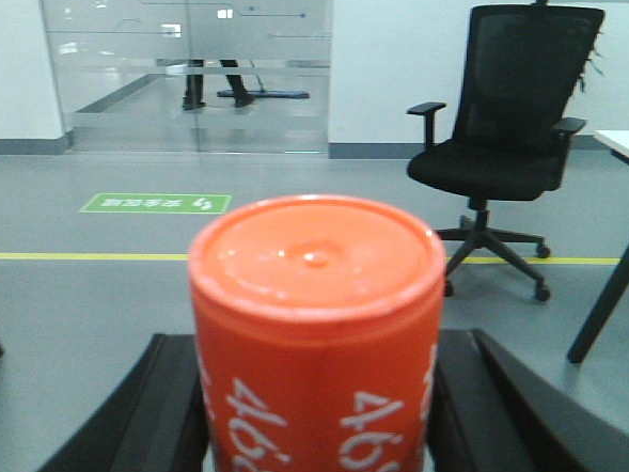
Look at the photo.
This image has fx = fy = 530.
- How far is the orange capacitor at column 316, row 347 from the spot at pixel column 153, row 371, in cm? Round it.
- approx 4 cm
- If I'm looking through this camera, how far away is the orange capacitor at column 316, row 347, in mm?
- Around 75 mm.
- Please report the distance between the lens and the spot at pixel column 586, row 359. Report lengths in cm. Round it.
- It's roughly 170 cm from the lens.
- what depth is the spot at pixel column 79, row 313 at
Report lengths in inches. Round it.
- It's 74 in away.
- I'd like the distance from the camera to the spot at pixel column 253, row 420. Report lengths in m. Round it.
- Close to 0.08 m.
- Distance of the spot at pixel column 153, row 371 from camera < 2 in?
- No.
